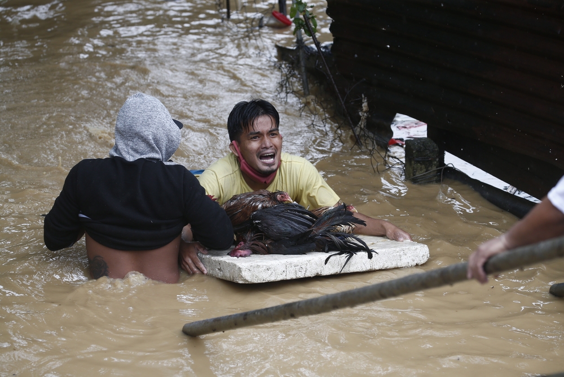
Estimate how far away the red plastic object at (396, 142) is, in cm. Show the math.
Opposite edges: (388, 141), (404, 142)
Actual span ~ 21.2 cm
Span in pixels = sqrt((404 - 388)**2 + (142 - 141)**2) = 16 px
Focal length ~ 520 px
Distance from the camera = focal length * actual span / span in pixels = 520 * 21.2 / 16 = 689.0 cm
